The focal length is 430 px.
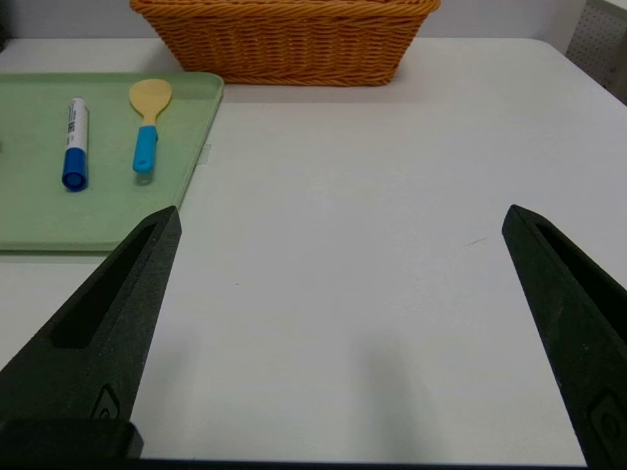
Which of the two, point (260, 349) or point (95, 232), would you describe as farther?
point (95, 232)

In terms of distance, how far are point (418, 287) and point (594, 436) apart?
162 mm

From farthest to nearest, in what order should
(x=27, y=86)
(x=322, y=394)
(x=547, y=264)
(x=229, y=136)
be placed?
(x=27, y=86) → (x=229, y=136) → (x=322, y=394) → (x=547, y=264)

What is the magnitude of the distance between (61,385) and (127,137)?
13.16 inches

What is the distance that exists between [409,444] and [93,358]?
145 millimetres

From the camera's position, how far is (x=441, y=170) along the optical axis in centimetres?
32.8

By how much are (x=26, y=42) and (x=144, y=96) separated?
12.09 inches

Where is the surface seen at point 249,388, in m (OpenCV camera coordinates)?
(-0.030, 0.070, 0.193)

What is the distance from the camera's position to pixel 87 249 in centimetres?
25.4

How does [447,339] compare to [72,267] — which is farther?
[72,267]

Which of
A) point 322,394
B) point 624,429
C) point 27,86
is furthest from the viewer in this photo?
point 27,86

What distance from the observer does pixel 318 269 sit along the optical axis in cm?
24.9

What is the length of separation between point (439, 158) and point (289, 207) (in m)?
0.134

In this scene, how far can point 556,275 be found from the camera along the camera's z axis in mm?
92

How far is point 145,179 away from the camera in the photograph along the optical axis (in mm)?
312

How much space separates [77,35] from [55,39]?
0.102 feet

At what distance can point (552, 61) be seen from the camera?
50.8 cm

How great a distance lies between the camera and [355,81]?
1.461 feet

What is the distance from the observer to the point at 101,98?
1.359 feet

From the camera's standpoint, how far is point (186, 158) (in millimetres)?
334

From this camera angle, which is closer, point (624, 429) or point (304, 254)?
point (624, 429)

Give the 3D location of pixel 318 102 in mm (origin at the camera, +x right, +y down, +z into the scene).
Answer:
(4, -131, 419)

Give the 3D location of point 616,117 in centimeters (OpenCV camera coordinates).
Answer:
(28.1, -10.9, 39.7)
